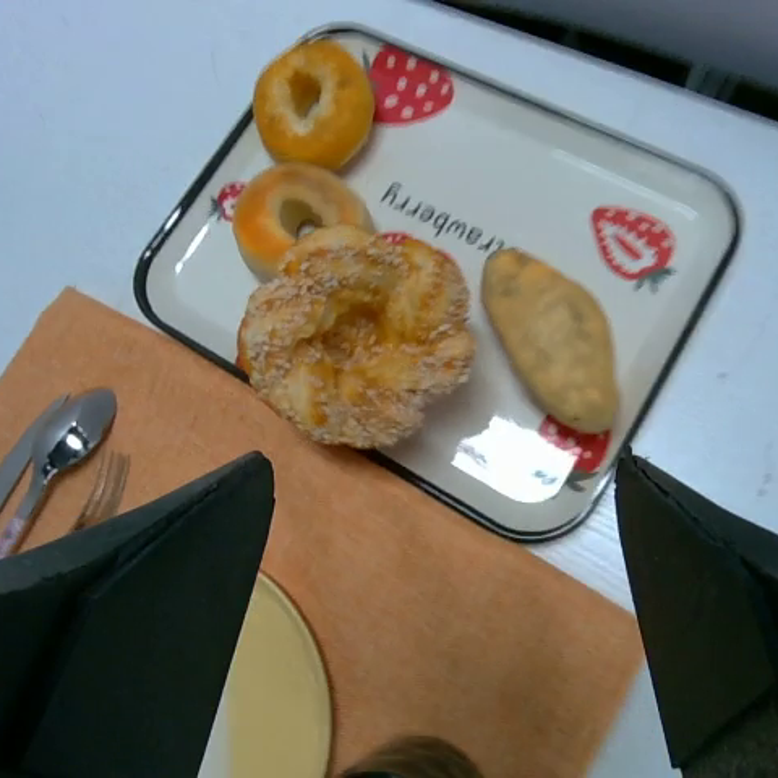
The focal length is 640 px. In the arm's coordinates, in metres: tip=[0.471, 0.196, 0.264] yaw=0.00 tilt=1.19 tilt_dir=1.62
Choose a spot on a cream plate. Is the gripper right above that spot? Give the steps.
Cream plate: pixel (472, 169)
Spot straight below the gripper: (506, 542)
Offset right in the image ≈ -0.022 m
Offset up in the image ≈ 0.256 m
Image right, in the arm's axes = (cos(yaw), sin(yaw)) = (cos(0.00), sin(0.00)) = (1.000, 0.000)
Image up, in the arm's axes = (-sin(yaw), cos(yaw)) = (0.000, 1.000)
Move = offset right × image right + offset up × image up = -0.022 × (1.000, 0.000) + 0.256 × (0.000, 1.000) = (-0.022, 0.256) m
New position = tip + move = (0.471, 0.196) + (-0.022, 0.256) = (0.449, 0.452) m
Distance to move = √((-0.022)² + 0.256²) = 0.257 m
Lined up (within 0.02 m)? 0.257 ≥ 0.02, so no
